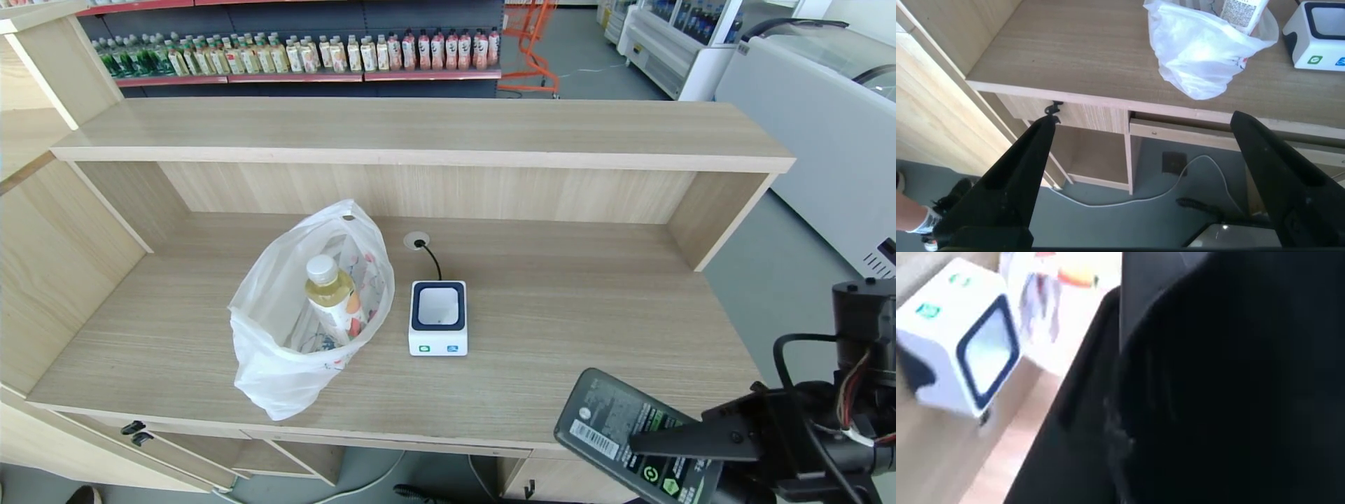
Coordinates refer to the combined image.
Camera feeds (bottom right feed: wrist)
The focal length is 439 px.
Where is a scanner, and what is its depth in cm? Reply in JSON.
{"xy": [958, 337], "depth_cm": 35.6}
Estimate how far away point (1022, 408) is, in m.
0.719
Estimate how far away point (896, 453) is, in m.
0.419
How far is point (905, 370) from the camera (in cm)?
38.5
